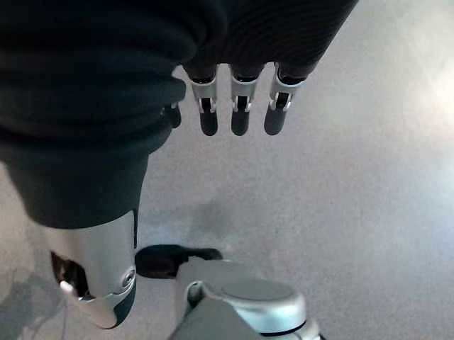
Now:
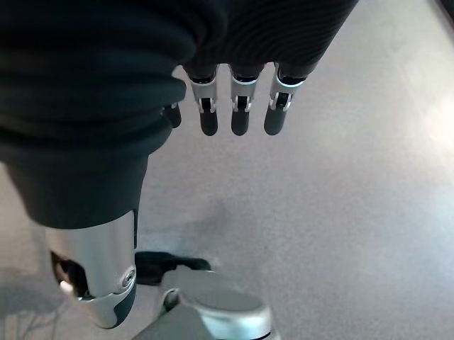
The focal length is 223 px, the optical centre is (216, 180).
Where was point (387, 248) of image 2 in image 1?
[401, 224]
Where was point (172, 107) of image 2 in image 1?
on the gripper
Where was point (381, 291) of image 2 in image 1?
[397, 267]
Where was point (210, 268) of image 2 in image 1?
[221, 257]
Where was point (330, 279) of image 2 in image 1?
[344, 259]
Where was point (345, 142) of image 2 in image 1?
[353, 116]
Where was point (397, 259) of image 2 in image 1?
[412, 234]
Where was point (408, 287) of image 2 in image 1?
[424, 261]
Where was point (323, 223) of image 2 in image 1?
[335, 203]
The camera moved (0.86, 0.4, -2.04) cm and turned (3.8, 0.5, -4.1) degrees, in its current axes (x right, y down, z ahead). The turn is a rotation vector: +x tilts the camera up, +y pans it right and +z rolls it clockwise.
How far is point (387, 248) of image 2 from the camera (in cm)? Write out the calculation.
Same point in image 1: (401, 224)
Lens distortion: small
Without the rotation = (401, 224) rotated by (-3.8, -0.5, 4.1) degrees = (397, 252)
Shift in x = 397 − 387 = 10 px
Pixels from centre = 397 − 216 = 181 px
Depth = (focal length × move right − pixels from centre × move ahead) / shift = (223 × 0.86 − 181 × (-2.04)) / 10 = (191.78 − (-369.24)) / 10 = 561.02 / 10 = 56.1 cm
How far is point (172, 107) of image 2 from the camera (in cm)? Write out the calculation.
Same point in image 1: it moves with the camera, so can't triangulate
Estimated depth ≈ 15.5 cm
